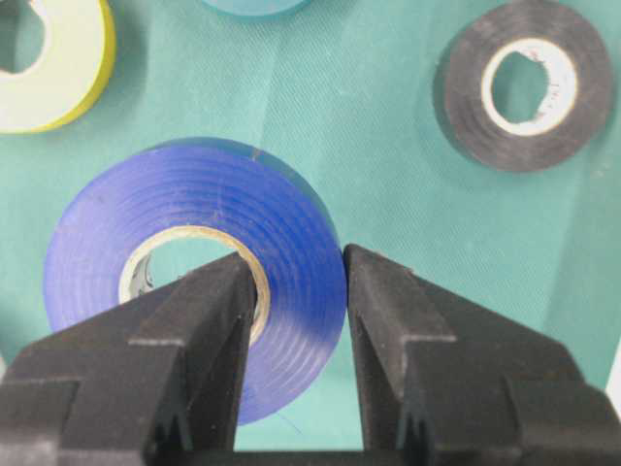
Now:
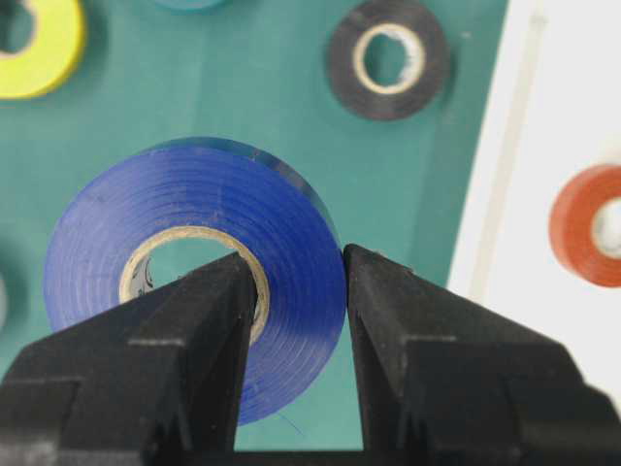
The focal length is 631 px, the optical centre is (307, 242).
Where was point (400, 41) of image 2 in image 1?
[541, 63]
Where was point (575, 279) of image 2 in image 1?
out of view
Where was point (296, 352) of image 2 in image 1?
moved
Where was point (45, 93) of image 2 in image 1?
[60, 124]
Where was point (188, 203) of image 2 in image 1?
moved
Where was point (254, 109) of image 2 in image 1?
[336, 150]
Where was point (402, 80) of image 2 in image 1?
[543, 116]
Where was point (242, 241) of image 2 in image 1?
moved
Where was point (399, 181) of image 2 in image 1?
[528, 251]
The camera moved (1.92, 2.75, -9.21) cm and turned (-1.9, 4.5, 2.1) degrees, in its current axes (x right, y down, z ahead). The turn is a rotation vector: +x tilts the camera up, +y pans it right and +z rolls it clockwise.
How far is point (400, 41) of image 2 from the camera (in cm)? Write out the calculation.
In image 1: (541, 63)
Lens distortion: small
Without the rotation = (541, 63) rotated by (1.9, -4.5, -2.1) degrees = (481, 38)
Parallax in x = 481 - 400 = 81 px
Pixels from centre = 481 - 307 = 174 px
Depth = (focal length · move right - pixels from centre · move ahead) / parallax = (631 · 1.92 - 174 · (-9.21)) / 81 = (1211.52 - (-1602.54)) / 81 = 2814.06 / 81 = 34.7 cm
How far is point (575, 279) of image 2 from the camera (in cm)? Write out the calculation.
In image 1: out of view, so can't triangulate
Estimated depth ≈ 39.3 cm
